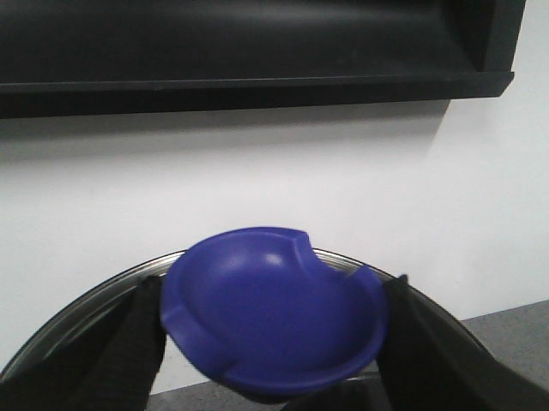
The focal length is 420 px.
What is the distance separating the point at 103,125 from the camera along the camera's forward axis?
0.353m

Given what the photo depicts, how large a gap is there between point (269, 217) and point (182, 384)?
0.202 m

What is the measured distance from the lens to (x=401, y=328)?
96 mm

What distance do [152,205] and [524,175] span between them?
1.425ft

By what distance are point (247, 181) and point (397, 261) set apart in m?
0.211

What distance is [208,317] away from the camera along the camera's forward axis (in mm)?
111

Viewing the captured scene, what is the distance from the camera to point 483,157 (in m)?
0.489

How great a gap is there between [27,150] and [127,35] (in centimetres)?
12.7

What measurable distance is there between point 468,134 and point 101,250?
1.312ft

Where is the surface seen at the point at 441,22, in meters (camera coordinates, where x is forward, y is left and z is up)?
(0.391, -0.152, 0.152)

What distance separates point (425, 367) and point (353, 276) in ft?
0.124

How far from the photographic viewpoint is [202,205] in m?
0.401

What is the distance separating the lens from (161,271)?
20.2 centimetres

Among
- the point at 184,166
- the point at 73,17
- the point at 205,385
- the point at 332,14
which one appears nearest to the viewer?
the point at 73,17

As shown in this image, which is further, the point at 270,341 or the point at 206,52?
the point at 206,52

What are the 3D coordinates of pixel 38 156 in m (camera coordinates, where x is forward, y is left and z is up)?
(0.344, 0.191, 0.026)

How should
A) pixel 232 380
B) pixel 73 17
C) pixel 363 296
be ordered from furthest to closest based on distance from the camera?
pixel 73 17
pixel 363 296
pixel 232 380

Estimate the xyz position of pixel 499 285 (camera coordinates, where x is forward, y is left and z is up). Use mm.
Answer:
(562, -296, -128)

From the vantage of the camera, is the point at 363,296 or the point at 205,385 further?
the point at 205,385

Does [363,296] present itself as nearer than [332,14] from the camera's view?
Yes

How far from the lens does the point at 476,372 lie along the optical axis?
7.1cm

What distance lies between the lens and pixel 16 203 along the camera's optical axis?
35.0 cm

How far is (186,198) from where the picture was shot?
1.293 feet
